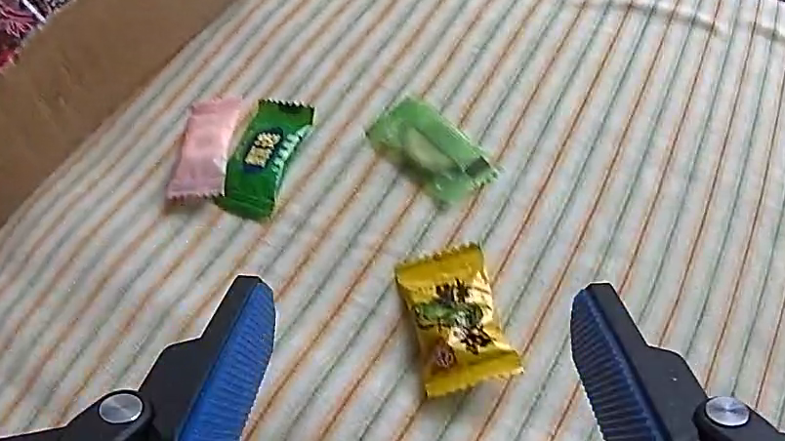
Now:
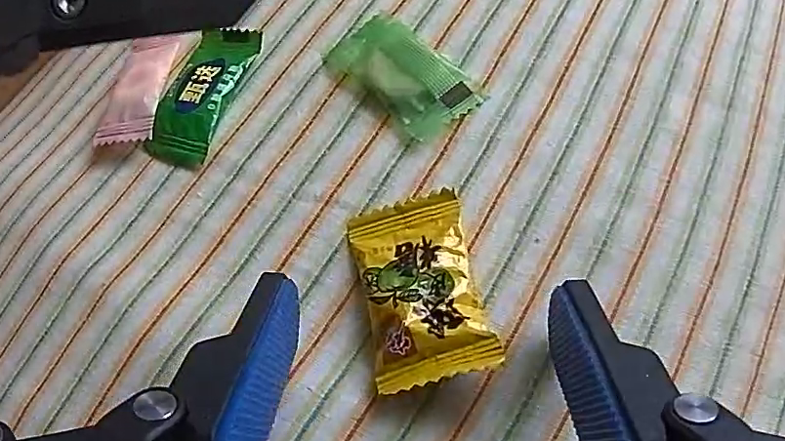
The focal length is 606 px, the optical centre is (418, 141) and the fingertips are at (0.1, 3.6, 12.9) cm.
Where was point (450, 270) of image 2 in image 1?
[479, 304]
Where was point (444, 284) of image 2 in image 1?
[475, 314]
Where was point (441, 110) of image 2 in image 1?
[466, 179]
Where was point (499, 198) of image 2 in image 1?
[512, 249]
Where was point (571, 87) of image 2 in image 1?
[567, 162]
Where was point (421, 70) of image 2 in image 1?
[448, 146]
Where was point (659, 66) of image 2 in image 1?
[635, 146]
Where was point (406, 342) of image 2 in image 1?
[449, 358]
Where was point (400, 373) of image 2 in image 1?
[444, 380]
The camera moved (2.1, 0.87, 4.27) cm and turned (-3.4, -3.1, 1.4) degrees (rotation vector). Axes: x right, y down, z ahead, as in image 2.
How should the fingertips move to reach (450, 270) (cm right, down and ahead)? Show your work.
Same point in image 1: (479, 304)
Lens distortion: small
Without the rotation = (479, 304) rotated by (3.4, 3.1, -1.4) degrees = (515, 265)
Disparity in x = 515 - 450 = 65 px
Pixels from centre = 515 - 418 = 97 px
Depth = (focal length * move right - pixels from centre * move ahead) / disparity = (606 * 2.1 - 97 * 4.27) / 65 = (1272.6 - 414.19) / 65 = 858.41 / 65 = 13.2 cm
Right of the camera = (x - centre x) * depth / focal length = (450 - 418) * 13.2 / 606 = 0.7 cm
Down from the camera = (y - centre y) * depth / focal length = (270 - 141) * 13.2 / 606 = 2.8 cm
From the fingertips = (right, down, depth) - fingertips = (0.7, 2.8, 13.2) - (0.1, 3.6, 12.9) = (0.6, -0.8, 0.3) cm
If I closed now, would that point be between the fingertips? yes
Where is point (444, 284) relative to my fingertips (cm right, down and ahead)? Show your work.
Same point in image 1: (475, 314)
Lens distortion: small
Without the rotation = (475, 314) rotated by (3.4, 3.1, -1.4) degrees = (511, 275)
Disparity in x = 511 - 444 = 67 px
Pixels from centre = 511 - 418 = 93 px
Depth = (focal length * move right - pixels from centre * move ahead) / disparity = (606 * 2.1 - 93 * 4.27) / 67 = (1272.6 - 397.11) / 67 = 875.49 / 67 = 13.1 cm
Right of the camera = (x - centre x) * depth / focal length = (444 - 418) * 13.1 / 606 = 0.6 cm
Down from the camera = (y - centre y) * depth / focal length = (284 - 141) * 13.1 / 606 = 3.1 cm
From the fingertips = (right, down, depth) - fingertips = (0.6, 3.1, 13.1) - (0.1, 3.6, 12.9) = (0.5, -0.5, 0.2) cm
If I closed now, would that point be between the fingertips? yes
